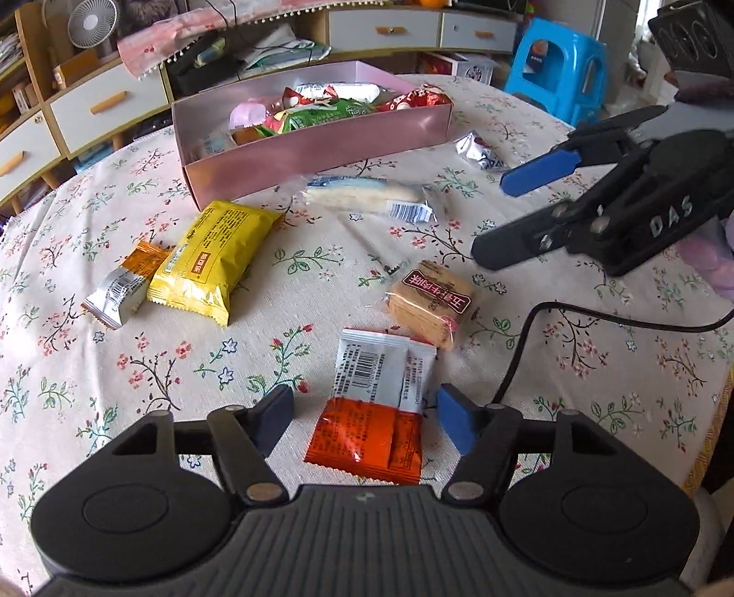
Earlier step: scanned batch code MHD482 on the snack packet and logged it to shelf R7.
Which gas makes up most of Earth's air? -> Nitrogen
What distance is the orange-and-white sachet seen at x=372, y=409 from the camera at? -> Maybe 0.144 meters.
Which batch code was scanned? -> The batch code scanned was MHD482.
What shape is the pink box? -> Rectangular, with an open top
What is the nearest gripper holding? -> Nothing yet; its jaws are open around a packet
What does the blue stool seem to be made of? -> The blue stool seems to be made of plastic.
